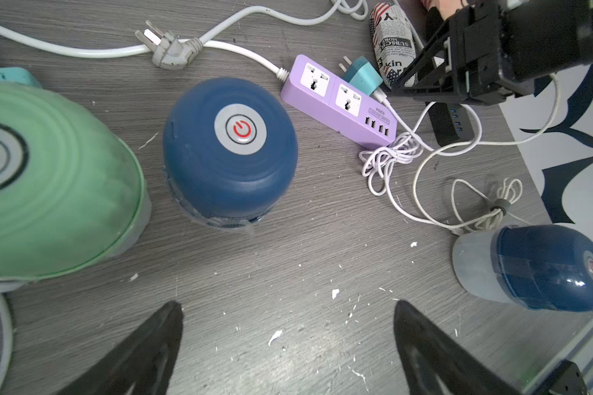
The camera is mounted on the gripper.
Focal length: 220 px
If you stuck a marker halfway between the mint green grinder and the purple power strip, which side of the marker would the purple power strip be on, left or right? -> right
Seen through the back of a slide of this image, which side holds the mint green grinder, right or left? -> right
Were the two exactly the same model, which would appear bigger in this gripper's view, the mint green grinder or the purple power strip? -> the mint green grinder
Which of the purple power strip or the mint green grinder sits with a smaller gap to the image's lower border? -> the mint green grinder
